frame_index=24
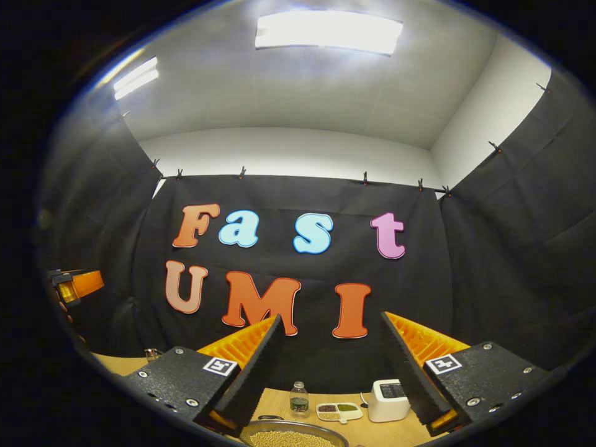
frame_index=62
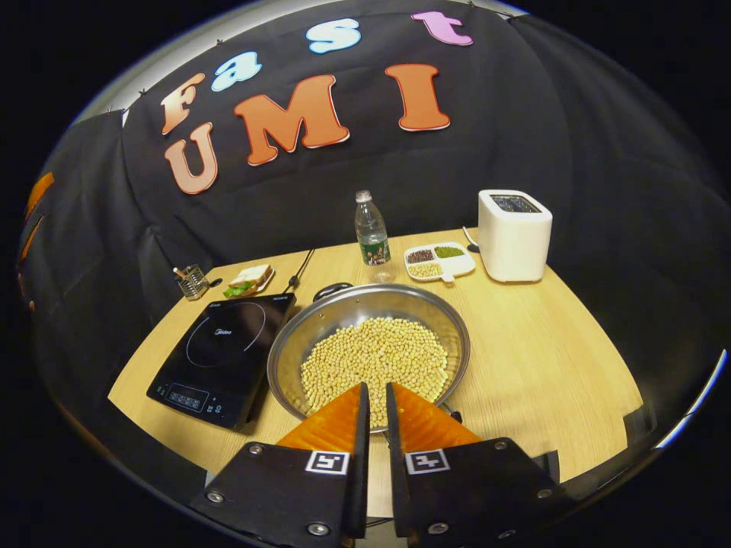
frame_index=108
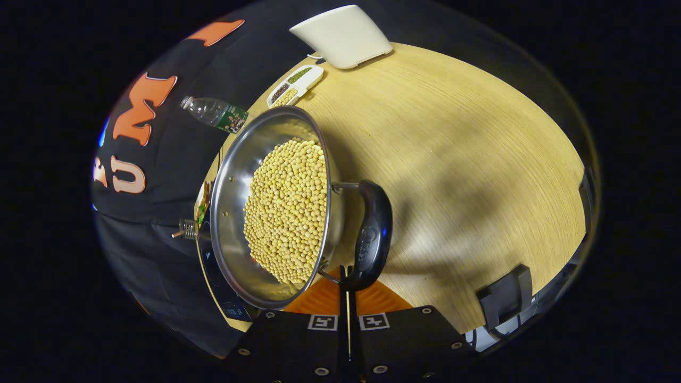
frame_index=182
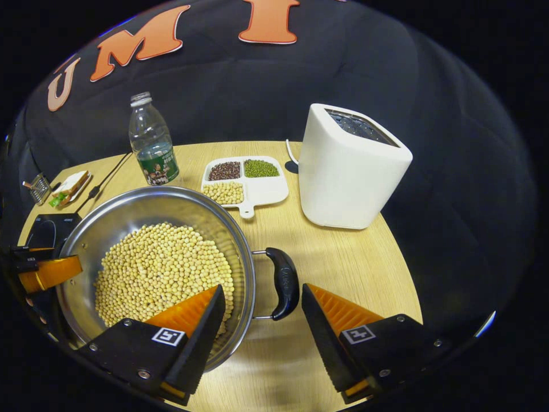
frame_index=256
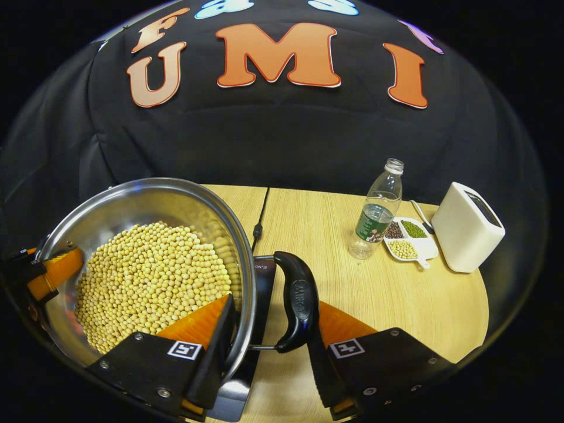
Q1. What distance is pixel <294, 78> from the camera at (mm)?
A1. About 400 millimetres.

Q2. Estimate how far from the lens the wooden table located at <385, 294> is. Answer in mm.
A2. About 279 millimetres.

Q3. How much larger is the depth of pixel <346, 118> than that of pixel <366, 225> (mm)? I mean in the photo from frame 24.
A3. About 863 millimetres.

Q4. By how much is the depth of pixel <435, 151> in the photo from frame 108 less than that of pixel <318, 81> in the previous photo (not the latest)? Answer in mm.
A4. 276 millimetres.

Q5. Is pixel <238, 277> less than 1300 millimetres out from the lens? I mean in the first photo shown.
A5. Yes.

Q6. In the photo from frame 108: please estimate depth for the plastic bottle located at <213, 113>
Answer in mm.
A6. About 217 millimetres.

